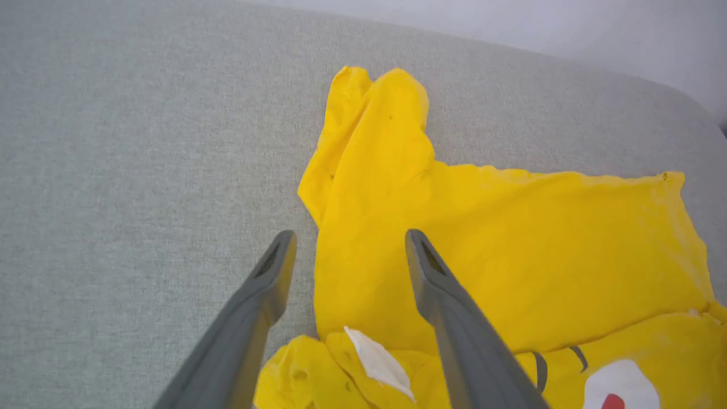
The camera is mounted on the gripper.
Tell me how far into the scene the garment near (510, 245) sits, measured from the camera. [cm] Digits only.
22.4

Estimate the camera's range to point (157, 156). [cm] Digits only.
20.2

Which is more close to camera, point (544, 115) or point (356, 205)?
point (356, 205)

